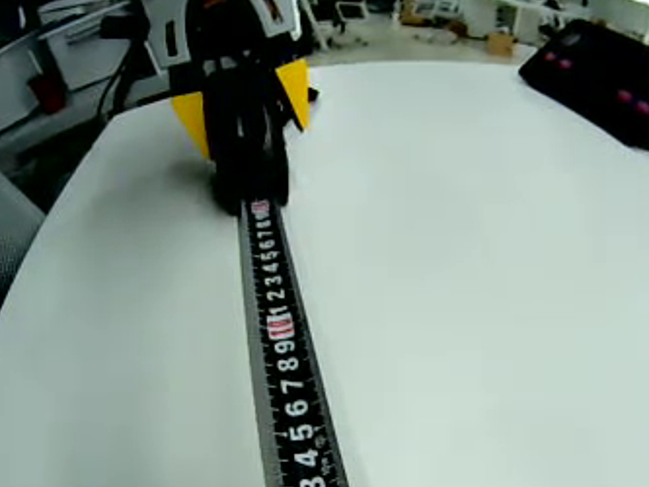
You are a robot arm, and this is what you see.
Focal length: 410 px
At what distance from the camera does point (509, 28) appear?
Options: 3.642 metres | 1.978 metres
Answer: 3.642 metres
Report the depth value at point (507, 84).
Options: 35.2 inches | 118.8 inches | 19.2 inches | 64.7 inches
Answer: 19.2 inches
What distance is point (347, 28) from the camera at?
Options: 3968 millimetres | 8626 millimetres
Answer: 3968 millimetres
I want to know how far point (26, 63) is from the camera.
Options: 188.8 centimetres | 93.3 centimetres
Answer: 93.3 centimetres
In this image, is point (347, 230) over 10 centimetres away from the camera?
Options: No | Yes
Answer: Yes
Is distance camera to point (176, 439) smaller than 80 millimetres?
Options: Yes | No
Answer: No
